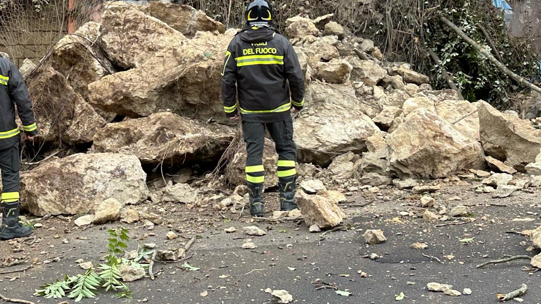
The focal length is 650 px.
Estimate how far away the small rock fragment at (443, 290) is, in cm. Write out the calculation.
Opposite edges: (426, 285), (460, 293)
True size ≈ 20.7 cm
Size in pixels = √((460 - 426)² + (293 - 285)²) = 35 px
Depth = focal length × true size / size in pixels = 650 × 20.7 / 35 = 384.4 cm
